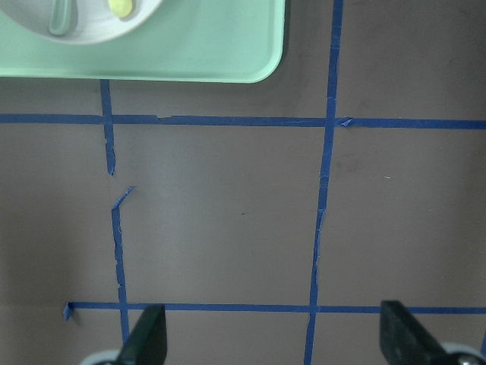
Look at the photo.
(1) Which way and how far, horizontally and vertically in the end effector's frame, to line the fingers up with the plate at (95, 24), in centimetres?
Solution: It's 16.4 cm to the left and 19.6 cm up.
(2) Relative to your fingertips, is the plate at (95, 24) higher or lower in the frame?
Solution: In the frame, the plate at (95, 24) appears higher than the fingertips.
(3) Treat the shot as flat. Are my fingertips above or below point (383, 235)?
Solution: The fingertips appear below point (383, 235) in the shot.
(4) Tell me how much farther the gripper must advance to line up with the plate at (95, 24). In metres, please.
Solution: That'd be 0.213 m.
